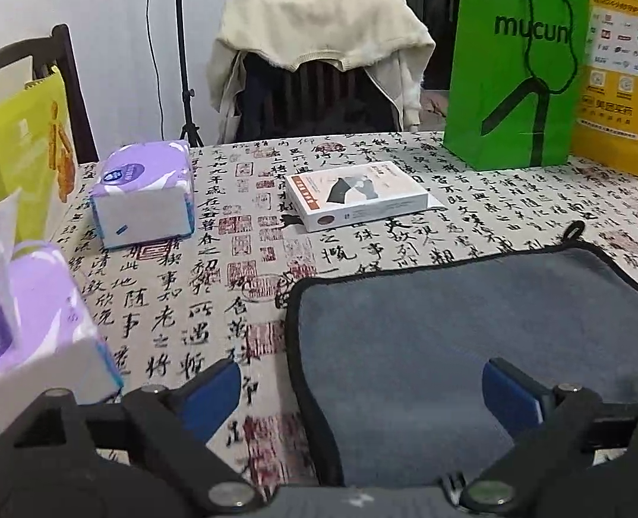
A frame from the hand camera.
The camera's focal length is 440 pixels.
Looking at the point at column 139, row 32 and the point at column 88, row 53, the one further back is the point at column 139, row 32.
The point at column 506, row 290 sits 13.1 inches from the camera.
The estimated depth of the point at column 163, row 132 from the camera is 62.2 inches.
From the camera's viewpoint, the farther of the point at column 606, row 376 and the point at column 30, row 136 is the point at column 30, row 136.
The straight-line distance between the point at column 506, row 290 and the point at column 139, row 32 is 61.8 inches.
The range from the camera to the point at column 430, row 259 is 15.3 inches.
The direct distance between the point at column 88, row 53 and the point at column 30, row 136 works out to 36.1 inches.
